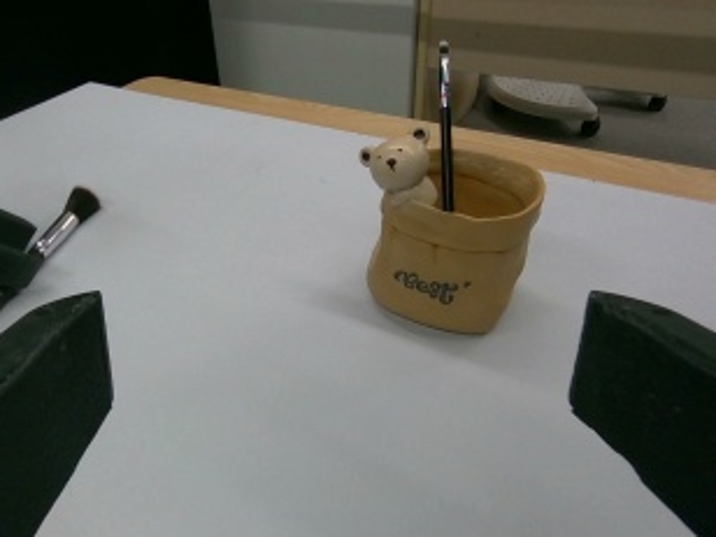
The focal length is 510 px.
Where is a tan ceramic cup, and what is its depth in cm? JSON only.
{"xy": [447, 259], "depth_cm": 24.3}
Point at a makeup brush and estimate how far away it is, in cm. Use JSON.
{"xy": [80, 203], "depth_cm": 39.5}
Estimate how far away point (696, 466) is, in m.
0.069
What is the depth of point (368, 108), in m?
1.603
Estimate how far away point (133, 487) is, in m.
0.221
